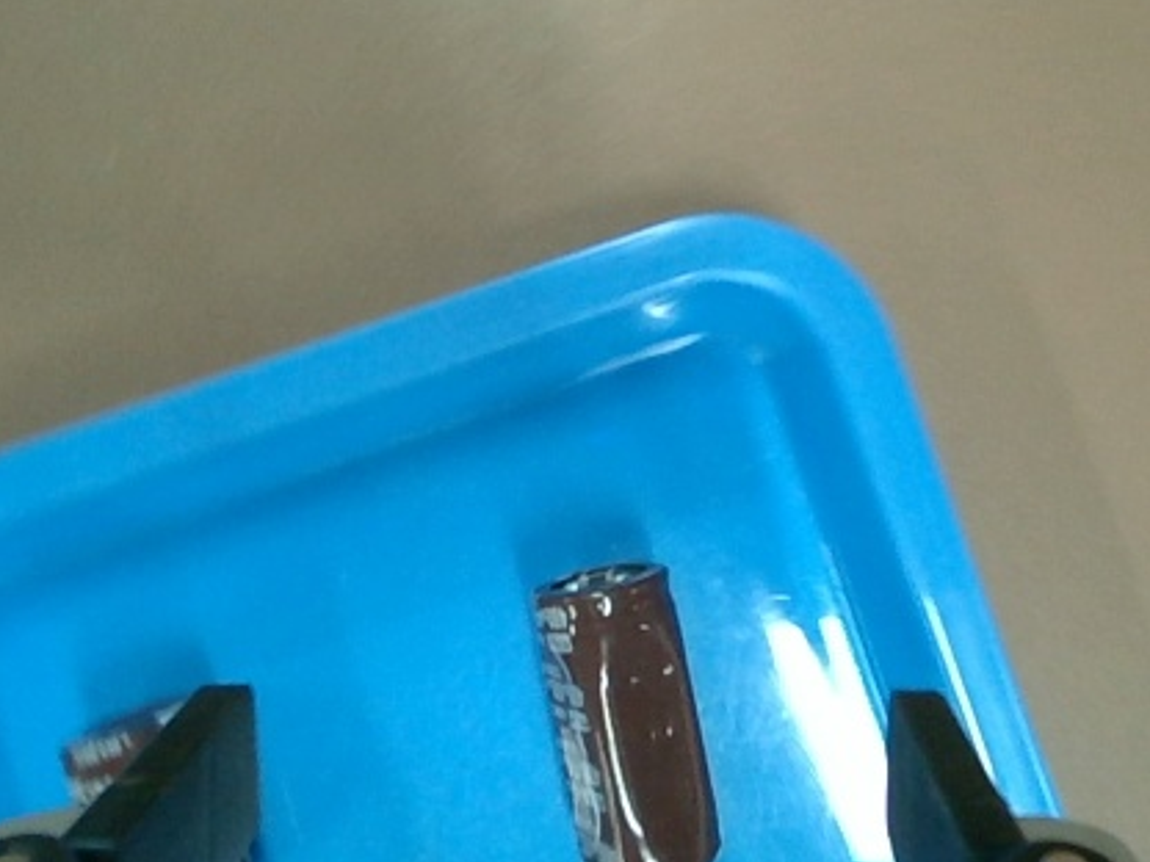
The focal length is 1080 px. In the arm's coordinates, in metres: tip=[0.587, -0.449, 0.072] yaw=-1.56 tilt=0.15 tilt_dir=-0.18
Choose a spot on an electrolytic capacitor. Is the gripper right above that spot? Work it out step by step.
Electrolytic capacitor: pixel (634, 722)
Spot straight below the gripper: (581, 665)
Offset right in the image ≈ 0.011 m
Offset up in the image ≈ -0.011 m
Image right, in the arm's axes = (cos(yaw), sin(yaw)) = (cos(-1.56), sin(-1.56)) = (0.011, -1.000)
Image up, in the arm's axes = (-sin(yaw), cos(yaw)) = (1.000, 0.011)
Move = offset right * image right + offset up * image up = 0.011 * (0.011, -1.000) + (-0.011) * (1.000, 0.011) = (-0.011, -0.011) m
New position = tip + move = (0.587, -0.449) + (-0.011, -0.011) = (0.576, -0.460) m
Length of the move = sqrt((-0.011)^2 + (-0.011)^2) = 0.016 m
Lined up (within 0.02 m)? 0.016 < 0.02, so yes
